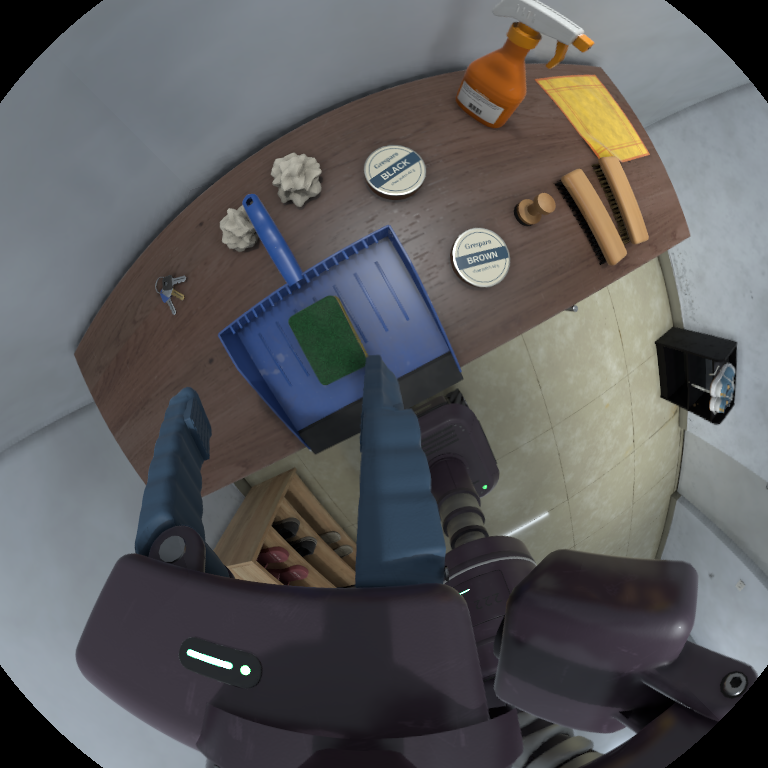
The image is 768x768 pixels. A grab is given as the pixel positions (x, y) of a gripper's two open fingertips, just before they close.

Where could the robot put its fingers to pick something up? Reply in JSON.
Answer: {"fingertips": [[462, 228], [492, 290]]}

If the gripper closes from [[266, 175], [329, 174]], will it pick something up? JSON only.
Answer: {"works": true}

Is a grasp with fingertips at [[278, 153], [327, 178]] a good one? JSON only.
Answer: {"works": true}

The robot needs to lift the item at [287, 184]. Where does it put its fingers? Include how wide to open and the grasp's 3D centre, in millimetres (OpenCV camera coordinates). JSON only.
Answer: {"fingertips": [[293, 208], [300, 150]], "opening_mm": 87, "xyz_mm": [-111, -261, 287]}

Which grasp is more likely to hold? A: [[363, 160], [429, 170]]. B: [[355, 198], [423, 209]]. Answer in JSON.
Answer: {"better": "A", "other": "slips"}

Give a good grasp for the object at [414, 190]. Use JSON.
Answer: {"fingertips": [[359, 173], [429, 179]]}

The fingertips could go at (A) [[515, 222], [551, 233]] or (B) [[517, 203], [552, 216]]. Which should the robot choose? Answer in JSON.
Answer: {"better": "B", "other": "misses"}

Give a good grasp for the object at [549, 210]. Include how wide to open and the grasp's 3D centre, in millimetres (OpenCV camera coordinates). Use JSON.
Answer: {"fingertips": [[525, 192], [545, 224]], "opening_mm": 49, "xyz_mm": [193, -223, 281]}

